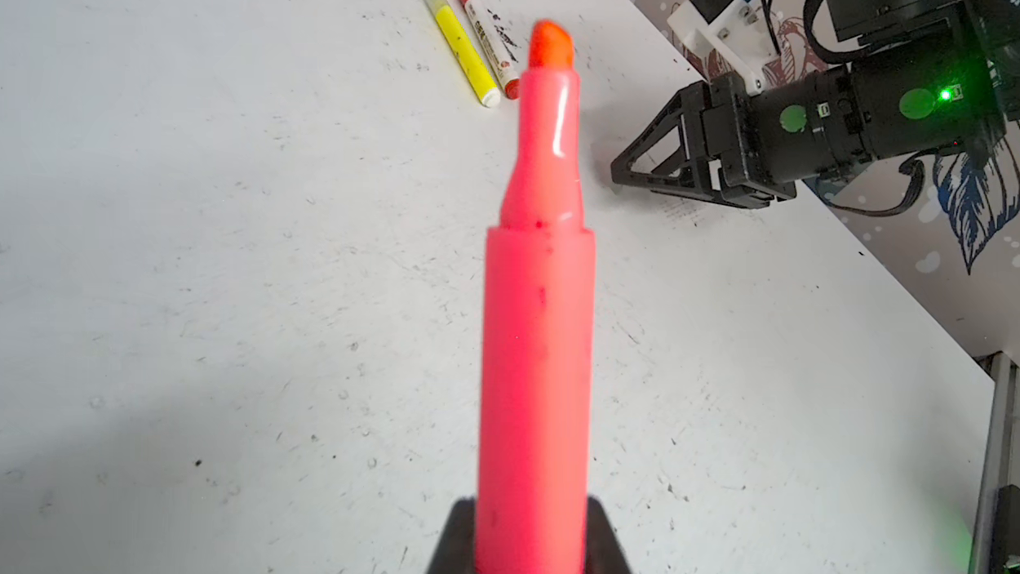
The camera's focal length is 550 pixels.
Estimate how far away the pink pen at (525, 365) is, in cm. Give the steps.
True span ≈ 1.3 cm
Edges: (483, 364), (590, 368)
Apparent span = √((590 - 483)² + (368 - 364)²) = 107 px
Depth = focal length × true span / apparent span = 550 × 1.3 / 107 = 6.7 cm
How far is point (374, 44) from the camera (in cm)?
39.4
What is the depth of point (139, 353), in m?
0.208
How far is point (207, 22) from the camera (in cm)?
33.0
